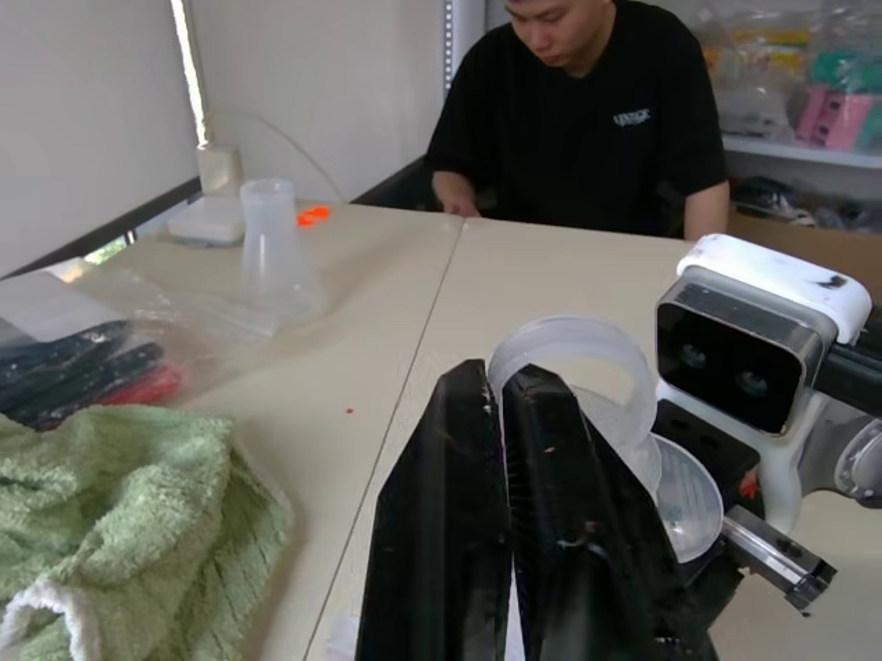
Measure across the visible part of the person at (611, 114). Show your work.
True size ≈ 50.3 cm
Opposite edges: (447, 98), (719, 126)
Size in pixels = √((719 - 447)² + (126 - 98)²) = 273 px
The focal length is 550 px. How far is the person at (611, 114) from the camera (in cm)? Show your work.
Depth = focal length × true size / size in pixels = 550 × 50.3 / 273 = 101.3 cm
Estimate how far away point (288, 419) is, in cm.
41.9
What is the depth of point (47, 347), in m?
0.357
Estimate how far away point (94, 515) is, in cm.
30.9
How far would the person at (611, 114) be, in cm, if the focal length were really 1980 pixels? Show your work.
Depth = focal length × true size / size in pixels = 1980 × 50.3 / 273 = 364.8 cm
